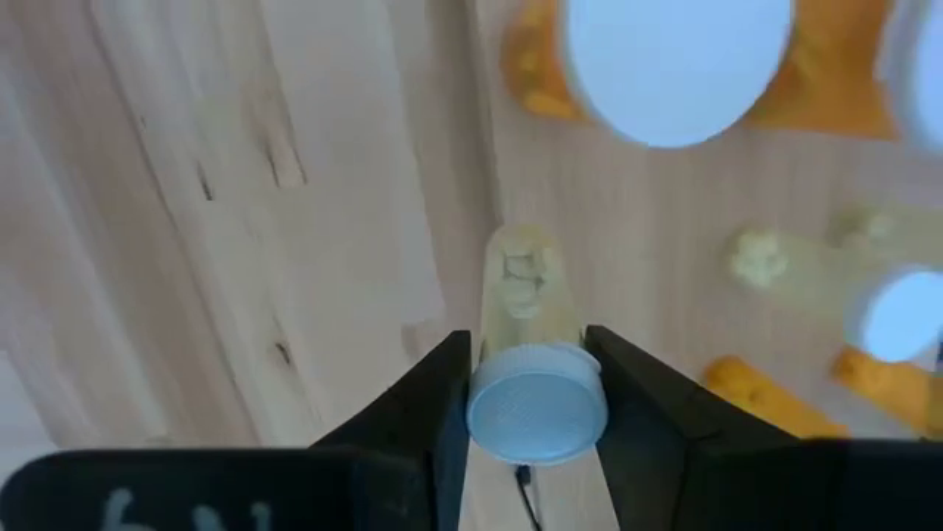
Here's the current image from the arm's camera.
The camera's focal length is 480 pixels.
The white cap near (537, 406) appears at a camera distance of 0.084 m.
